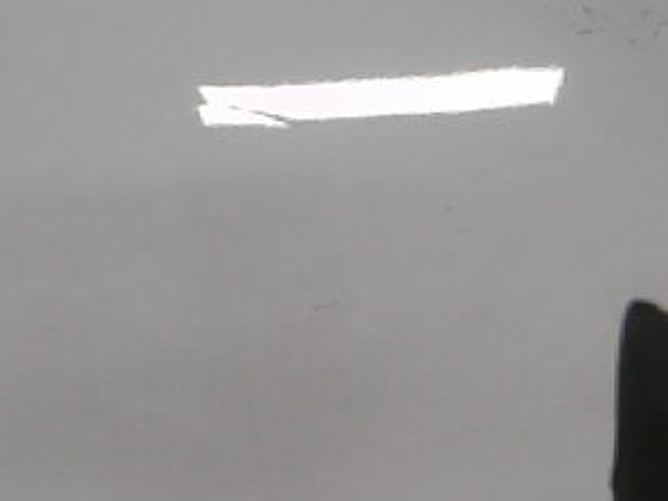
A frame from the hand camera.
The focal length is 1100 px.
<question>At what distance from the camera does the surface at (302, 407) appear? (Unit: cm) Tell me briefly.</question>
<answer>It's 39 centimeters away.</answer>
<question>What's the distance from my viewpoint to the surface at (250, 37)? (Unit: cm) Tell me briefly.</question>
<answer>38 centimeters or so.</answer>
<question>Determine whether the surface at (259, 495) is located at a distance greater than 28 centimeters from the camera.</question>
<answer>Yes.</answer>
<question>Work out how far the surface at (549, 115) is from the camera's viewpoint. (Unit: cm) Tell me briefly.</question>
<answer>38 centimeters or so.</answer>
<question>How far apart are the surface at (367, 140) and the surface at (48, 82) in real space, point to point? (Unit: cm) Tell me briefly.</question>
<answer>Just about 11 centimeters.</answer>
